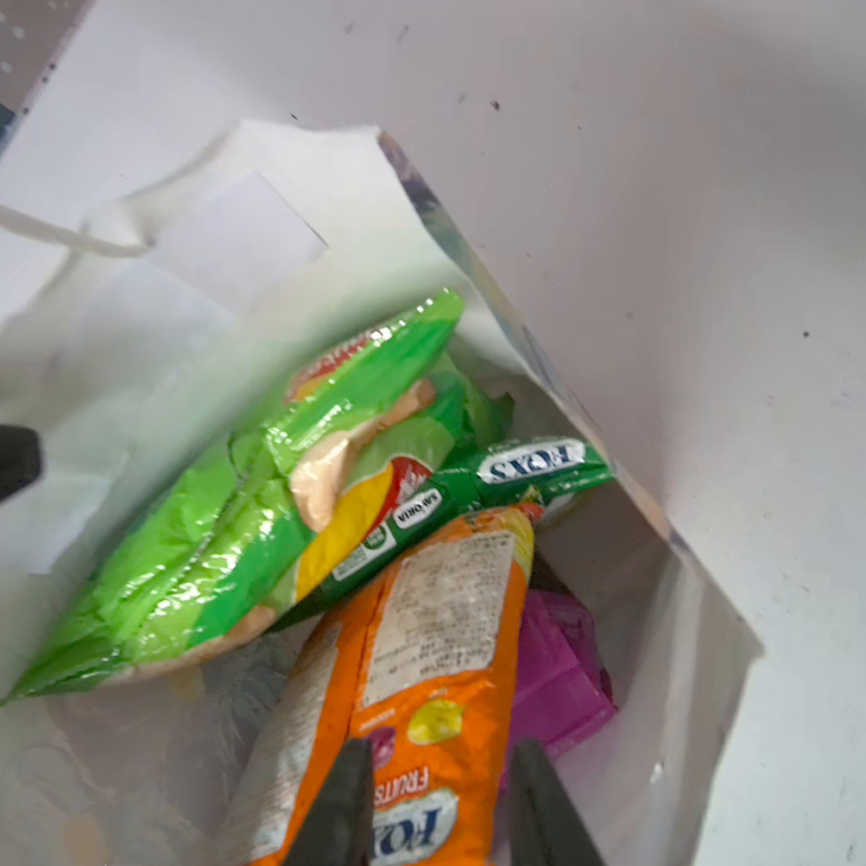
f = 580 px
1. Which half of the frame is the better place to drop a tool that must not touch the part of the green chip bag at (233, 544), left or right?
right
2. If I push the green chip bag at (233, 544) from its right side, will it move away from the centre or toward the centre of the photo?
away from the centre
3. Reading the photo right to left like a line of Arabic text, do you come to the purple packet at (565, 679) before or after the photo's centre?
before
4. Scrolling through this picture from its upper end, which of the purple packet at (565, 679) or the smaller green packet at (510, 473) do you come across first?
the smaller green packet
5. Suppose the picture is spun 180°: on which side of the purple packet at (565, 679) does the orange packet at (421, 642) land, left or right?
right
